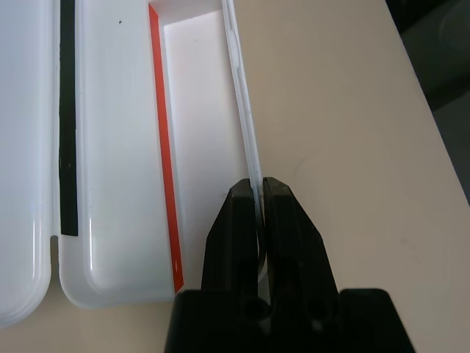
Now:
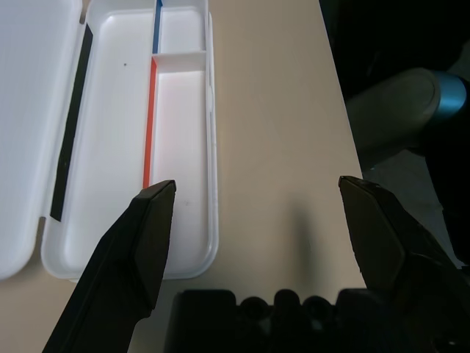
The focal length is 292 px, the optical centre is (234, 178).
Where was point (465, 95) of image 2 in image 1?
out of view
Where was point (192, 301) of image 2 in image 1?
on the gripper
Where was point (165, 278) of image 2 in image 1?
hidden
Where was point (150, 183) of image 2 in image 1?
[174, 172]
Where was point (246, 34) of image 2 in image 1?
out of view
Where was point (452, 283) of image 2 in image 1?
on the gripper
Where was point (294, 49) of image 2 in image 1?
out of view
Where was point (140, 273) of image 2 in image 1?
on the gripper
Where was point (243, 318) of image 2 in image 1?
on the gripper
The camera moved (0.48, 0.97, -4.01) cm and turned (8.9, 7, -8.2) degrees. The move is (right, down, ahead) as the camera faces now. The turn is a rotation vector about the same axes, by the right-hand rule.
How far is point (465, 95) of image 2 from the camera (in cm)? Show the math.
In image 1: out of view, so can't triangulate
Estimated depth ≈ 30.9 cm
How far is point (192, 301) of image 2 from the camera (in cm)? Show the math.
In image 1: it moves with the camera, so can't triangulate
Estimated depth ≈ 6.3 cm
